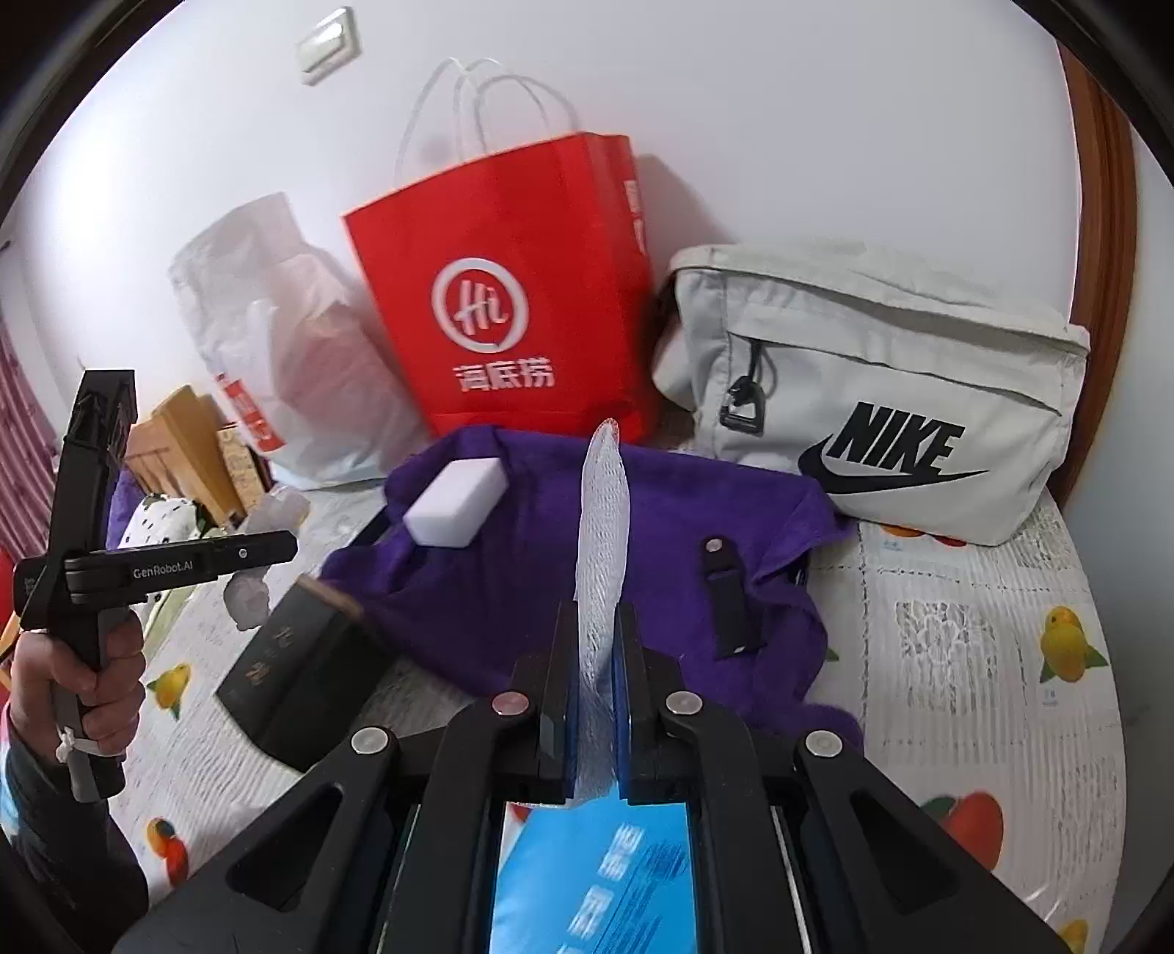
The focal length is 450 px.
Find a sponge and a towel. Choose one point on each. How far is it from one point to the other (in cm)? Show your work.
Sponge: pixel (455, 507), depth ≈ 32.4 cm
Towel: pixel (513, 610), depth ≈ 29.7 cm
Difference in the image plane ≈ 8.5 cm
Depth difference = 32.4 - 29.7 = 2.7 cm
Total distance = sqrt(difference in the image plane^2 + depth difference^2) = sqrt(8.5^2 + 2.7^2) = 8.9 cm
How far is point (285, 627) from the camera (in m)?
0.238
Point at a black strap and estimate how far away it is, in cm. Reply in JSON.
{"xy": [726, 602], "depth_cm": 27.0}
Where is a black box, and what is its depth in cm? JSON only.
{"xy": [308, 676], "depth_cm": 21.5}
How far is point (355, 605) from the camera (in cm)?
25.1
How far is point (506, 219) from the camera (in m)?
0.275
